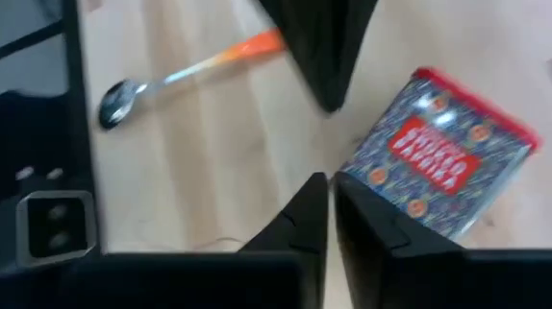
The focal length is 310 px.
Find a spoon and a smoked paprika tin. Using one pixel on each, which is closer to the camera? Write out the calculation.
Spoon: at (120, 98), depth ~ 23.3 cm
Smoked paprika tin: at (440, 153), depth ~ 14.4 cm
Compare the depths: 14.4 < 23.3
Closer: smoked paprika tin
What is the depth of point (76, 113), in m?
0.26
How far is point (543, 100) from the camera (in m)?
0.18
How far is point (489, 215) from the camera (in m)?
0.17
